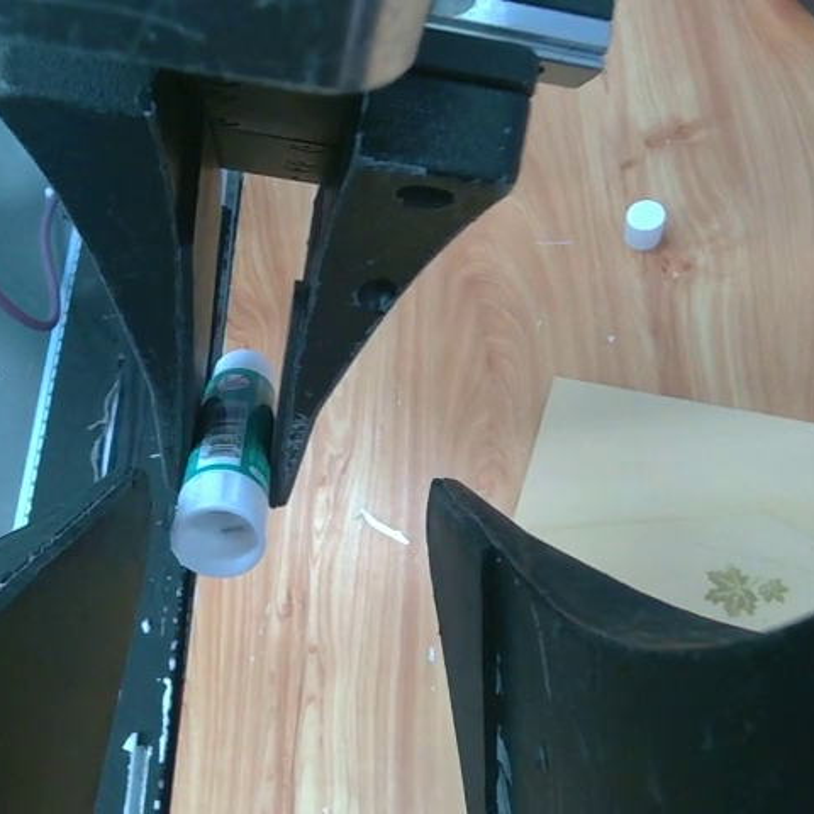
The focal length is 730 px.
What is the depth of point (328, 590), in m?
0.395
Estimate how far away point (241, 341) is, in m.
0.477
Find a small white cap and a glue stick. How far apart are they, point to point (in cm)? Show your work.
Small white cap: pixel (643, 212), depth: about 39.7 cm
Glue stick: pixel (219, 524), depth: about 14.5 cm
Offset in the image plane: about 23.7 cm
Depth offset = 39.7 - 14.5 = 25.2 cm
Straight-line distance = sqrt(offset in the image plane^2 + depth offset^2) = sqrt(23.7^2 + 25.2^2) = 34.6 cm
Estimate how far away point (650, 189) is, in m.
0.423
